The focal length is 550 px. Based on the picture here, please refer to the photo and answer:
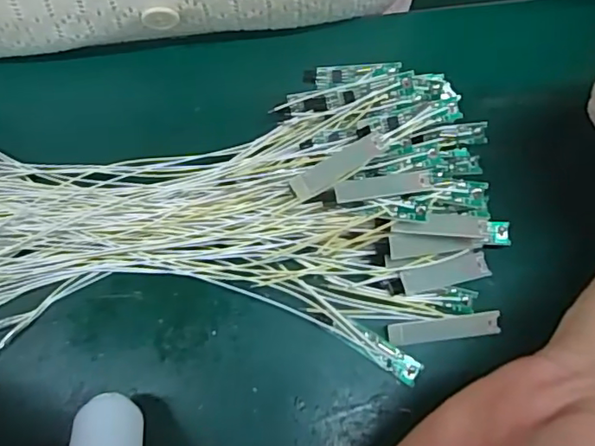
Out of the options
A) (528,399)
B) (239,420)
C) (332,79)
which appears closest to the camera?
(528,399)

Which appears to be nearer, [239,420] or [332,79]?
[239,420]

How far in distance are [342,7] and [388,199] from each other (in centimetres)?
9.2

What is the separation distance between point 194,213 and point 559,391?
0.414 ft

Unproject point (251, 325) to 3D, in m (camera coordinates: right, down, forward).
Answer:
(-0.016, 0.035, 0.196)

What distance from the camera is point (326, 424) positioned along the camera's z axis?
0.185m

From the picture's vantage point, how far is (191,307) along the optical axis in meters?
0.197

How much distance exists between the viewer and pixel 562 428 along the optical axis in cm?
10.1

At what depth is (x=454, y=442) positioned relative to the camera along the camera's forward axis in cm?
12.5

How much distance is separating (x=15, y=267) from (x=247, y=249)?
87mm

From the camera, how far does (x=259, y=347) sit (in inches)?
7.62

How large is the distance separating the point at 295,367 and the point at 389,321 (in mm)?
35

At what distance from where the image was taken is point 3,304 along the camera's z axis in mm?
196

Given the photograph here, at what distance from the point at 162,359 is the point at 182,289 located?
25mm

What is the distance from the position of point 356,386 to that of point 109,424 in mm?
79

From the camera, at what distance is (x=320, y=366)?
0.191 meters

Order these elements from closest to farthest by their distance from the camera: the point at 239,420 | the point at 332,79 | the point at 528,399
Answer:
1. the point at 528,399
2. the point at 239,420
3. the point at 332,79

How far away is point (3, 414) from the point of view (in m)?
0.203

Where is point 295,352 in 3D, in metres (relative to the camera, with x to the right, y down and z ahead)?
(-0.001, 0.043, 0.193)

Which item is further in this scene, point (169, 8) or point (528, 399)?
point (169, 8)

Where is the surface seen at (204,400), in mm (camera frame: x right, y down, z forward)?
(-31, 58, 186)

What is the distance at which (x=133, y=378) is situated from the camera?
0.189 m
